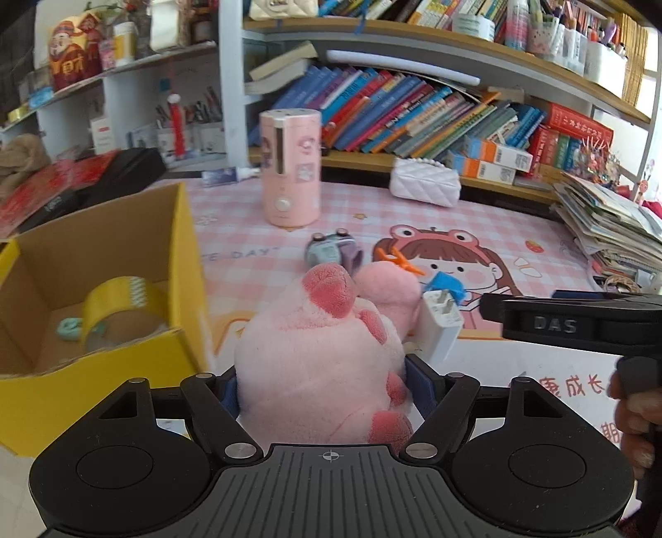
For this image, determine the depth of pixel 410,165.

512 mm

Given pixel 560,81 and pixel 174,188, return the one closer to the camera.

pixel 174,188

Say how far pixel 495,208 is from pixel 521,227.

74 mm

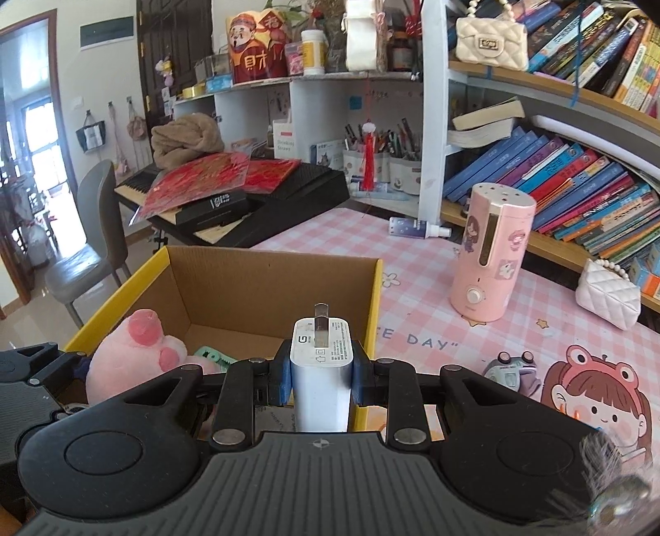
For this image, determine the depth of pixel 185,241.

630 mm

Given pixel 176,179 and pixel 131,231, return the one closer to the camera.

pixel 176,179

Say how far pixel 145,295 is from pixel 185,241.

374 mm

